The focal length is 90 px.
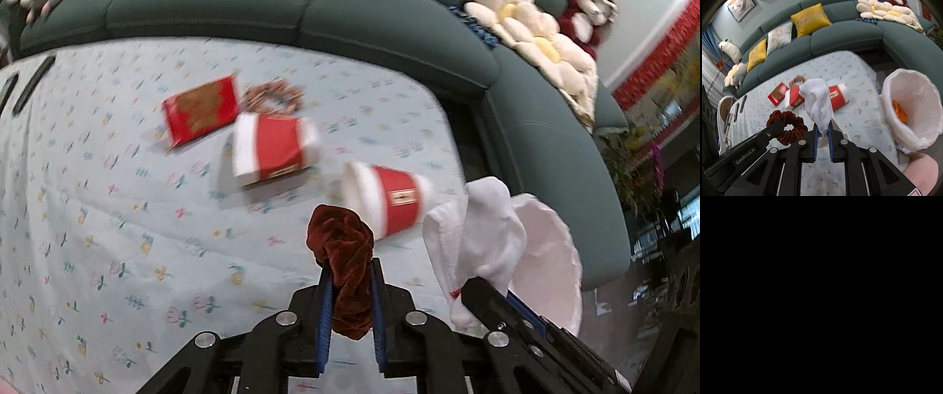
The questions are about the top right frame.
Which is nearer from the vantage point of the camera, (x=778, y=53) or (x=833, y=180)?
(x=833, y=180)

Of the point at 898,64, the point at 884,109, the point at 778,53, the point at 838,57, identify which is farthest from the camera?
the point at 778,53

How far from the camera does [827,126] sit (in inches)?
4.25

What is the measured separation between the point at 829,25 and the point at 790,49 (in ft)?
1.628

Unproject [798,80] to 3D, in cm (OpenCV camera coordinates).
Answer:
(-10.4, -8.7, 37.9)

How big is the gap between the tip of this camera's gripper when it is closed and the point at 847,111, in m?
0.137

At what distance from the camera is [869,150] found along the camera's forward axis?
0.213 ft

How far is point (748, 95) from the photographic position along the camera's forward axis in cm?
55.7

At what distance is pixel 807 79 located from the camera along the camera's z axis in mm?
376

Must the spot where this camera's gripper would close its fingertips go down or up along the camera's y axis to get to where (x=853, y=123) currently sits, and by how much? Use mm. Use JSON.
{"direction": "down", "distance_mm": 22}

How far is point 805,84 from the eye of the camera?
12.2 centimetres

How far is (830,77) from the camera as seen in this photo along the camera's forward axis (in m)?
0.333

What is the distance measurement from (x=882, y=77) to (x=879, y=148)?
0.792m

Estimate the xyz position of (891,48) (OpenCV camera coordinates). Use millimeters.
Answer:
(540, -417, 492)

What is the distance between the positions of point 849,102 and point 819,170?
0.664 feet

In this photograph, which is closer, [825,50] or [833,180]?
[833,180]

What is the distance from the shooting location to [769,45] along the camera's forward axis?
912mm

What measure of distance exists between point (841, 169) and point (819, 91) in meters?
0.193

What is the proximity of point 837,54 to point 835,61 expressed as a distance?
0.063m

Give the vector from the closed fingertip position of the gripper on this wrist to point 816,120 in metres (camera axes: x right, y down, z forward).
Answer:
(-0.009, -0.015, -0.025)

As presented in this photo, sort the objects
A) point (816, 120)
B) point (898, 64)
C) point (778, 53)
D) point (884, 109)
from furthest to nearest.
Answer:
1. point (778, 53)
2. point (898, 64)
3. point (884, 109)
4. point (816, 120)

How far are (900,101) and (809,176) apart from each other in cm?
45.5

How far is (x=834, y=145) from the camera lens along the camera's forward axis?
7.7 cm

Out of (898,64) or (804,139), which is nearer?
(804,139)

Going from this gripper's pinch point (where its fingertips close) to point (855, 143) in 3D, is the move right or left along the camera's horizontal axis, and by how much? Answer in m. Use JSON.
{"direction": "right", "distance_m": 0.076}

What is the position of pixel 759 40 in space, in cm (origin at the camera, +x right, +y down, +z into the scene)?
(-103.1, -98.8, 101.4)

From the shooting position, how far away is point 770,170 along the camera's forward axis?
0.141ft
